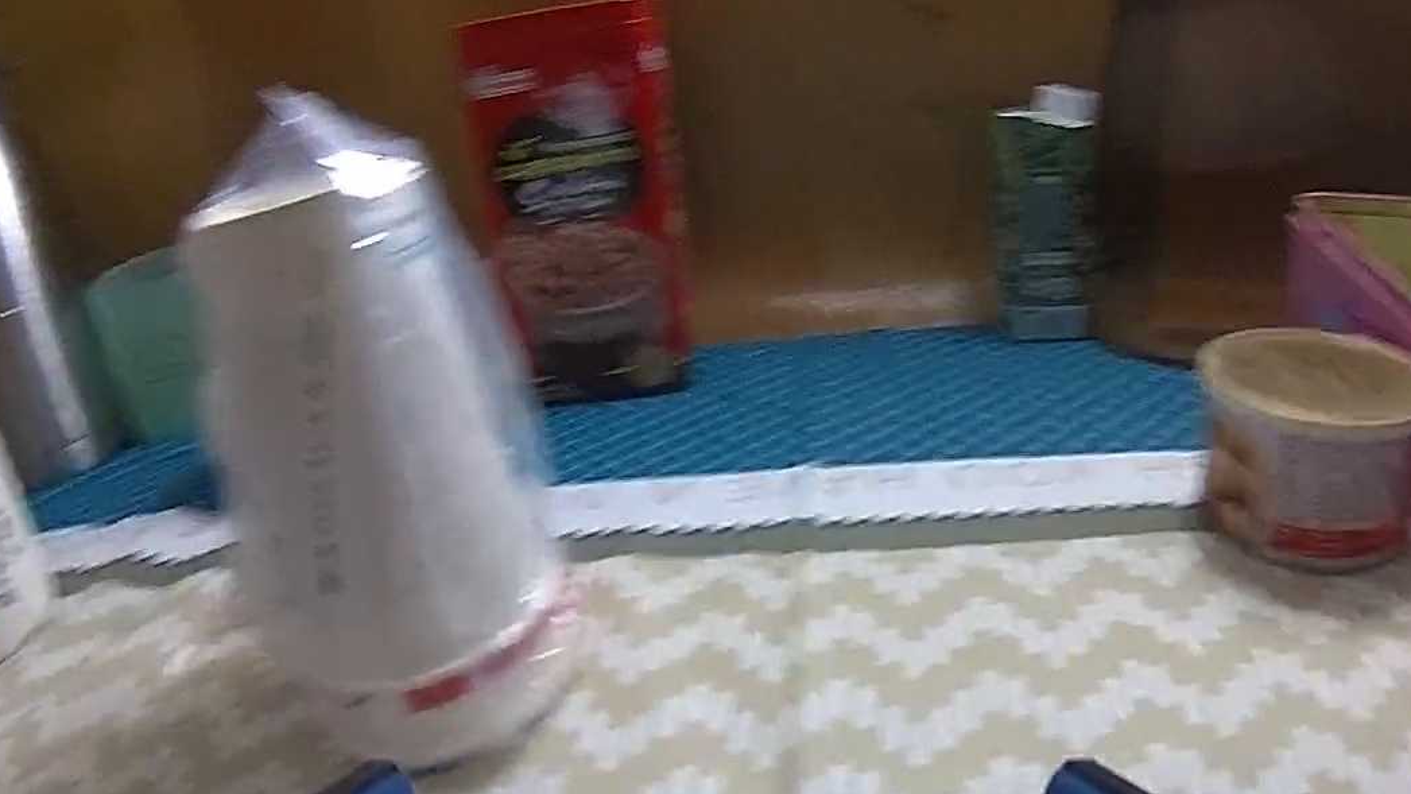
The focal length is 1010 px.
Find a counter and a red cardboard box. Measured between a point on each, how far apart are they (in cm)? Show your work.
Counter: at (852, 686), depth ≈ 27.5 cm
Red cardboard box: at (581, 193), depth ≈ 43.4 cm
Difference in the image plane ≈ 22.3 cm
Depth difference = 43.4 − 27.5 = 15.9 cm
Distance = √(difference in the image plane² + depth difference²) = √(22.3² + 15.9²) = 27.4 cm
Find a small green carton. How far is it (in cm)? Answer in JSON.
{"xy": [1038, 217], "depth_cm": 47.6}
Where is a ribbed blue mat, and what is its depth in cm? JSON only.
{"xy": [852, 409], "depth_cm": 43.3}
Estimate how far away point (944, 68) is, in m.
0.50
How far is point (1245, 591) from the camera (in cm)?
28.4
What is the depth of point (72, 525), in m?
0.43
